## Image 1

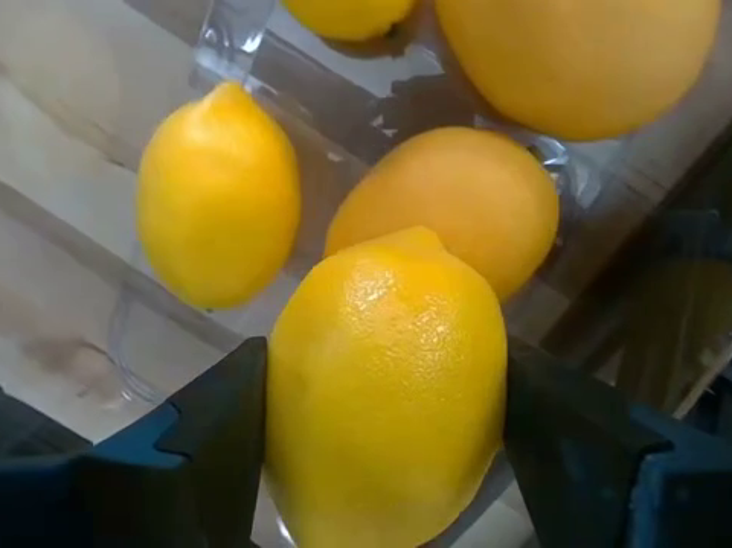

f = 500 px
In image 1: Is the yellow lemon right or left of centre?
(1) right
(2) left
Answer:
(2) left
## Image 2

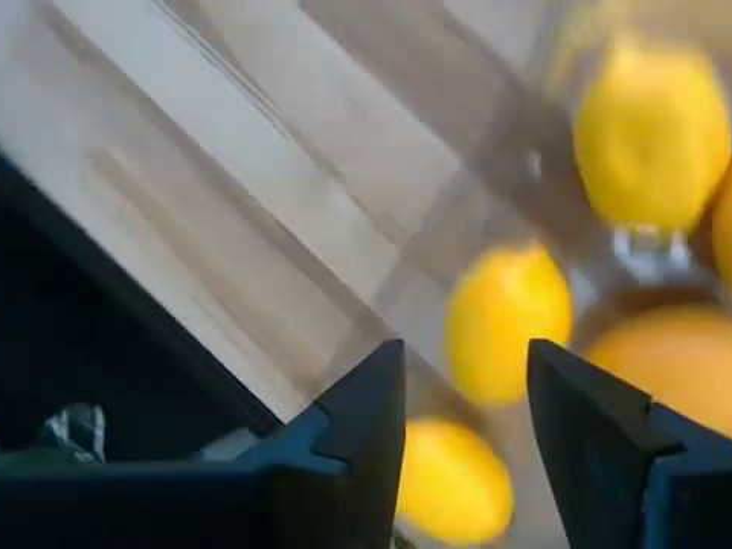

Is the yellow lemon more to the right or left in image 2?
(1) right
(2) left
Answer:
(1) right
